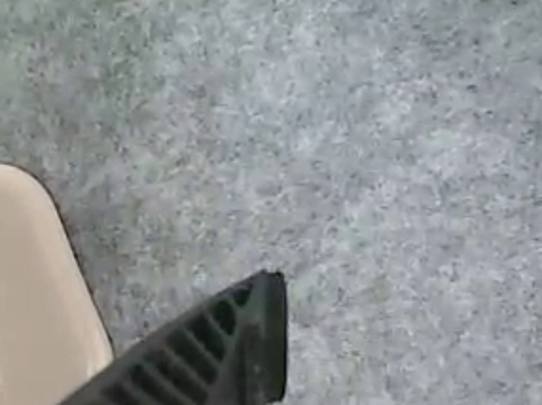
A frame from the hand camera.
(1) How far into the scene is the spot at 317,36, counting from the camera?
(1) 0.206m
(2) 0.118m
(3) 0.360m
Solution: 1
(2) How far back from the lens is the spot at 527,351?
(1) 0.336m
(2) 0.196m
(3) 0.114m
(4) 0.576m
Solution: 2
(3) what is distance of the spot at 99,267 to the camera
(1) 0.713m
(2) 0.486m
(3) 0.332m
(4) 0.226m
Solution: 4
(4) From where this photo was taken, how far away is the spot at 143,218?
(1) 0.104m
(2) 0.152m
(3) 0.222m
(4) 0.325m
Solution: 3
